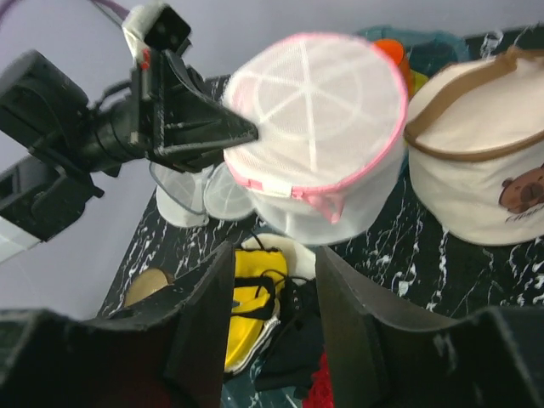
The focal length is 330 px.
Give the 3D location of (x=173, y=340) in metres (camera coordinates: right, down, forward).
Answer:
(-0.021, 0.028, 0.070)

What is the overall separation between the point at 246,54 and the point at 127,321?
2.804 ft

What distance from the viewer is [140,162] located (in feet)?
2.999

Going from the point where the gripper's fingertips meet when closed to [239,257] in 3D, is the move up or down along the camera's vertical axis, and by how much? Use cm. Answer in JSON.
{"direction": "down", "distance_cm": 5.2}

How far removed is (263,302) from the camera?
1.559 feet

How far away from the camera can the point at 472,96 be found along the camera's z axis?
0.331 metres

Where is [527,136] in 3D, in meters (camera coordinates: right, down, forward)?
(0.216, -0.061, 0.282)

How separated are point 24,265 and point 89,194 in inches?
22.51

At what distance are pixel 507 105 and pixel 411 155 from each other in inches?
4.16

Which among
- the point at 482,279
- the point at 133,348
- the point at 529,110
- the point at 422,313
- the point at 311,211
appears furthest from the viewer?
the point at 482,279

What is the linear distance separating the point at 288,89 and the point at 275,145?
0.052m

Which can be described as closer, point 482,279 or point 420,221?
point 482,279

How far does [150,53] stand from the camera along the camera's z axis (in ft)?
0.946

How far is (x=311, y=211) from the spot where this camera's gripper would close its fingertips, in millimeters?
120

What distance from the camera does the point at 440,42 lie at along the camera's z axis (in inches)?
19.46

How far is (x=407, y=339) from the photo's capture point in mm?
47

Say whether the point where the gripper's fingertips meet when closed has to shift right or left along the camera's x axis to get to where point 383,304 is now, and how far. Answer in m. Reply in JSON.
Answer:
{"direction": "right", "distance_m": 0.028}

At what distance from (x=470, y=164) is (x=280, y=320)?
31.1 centimetres

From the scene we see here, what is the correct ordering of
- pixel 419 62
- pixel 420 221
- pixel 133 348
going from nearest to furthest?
pixel 133 348 → pixel 420 221 → pixel 419 62

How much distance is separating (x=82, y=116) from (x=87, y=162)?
4.4 cm

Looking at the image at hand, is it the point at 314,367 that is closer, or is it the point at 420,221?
the point at 314,367

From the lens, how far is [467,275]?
1.404ft

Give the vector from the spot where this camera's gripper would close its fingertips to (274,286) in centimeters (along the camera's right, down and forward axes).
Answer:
(0.1, 9.8, 34.3)

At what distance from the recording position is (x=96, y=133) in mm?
301

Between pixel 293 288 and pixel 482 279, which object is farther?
pixel 293 288

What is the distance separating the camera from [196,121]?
281 millimetres

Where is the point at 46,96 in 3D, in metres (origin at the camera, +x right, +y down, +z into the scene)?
(-0.191, -0.093, 0.274)
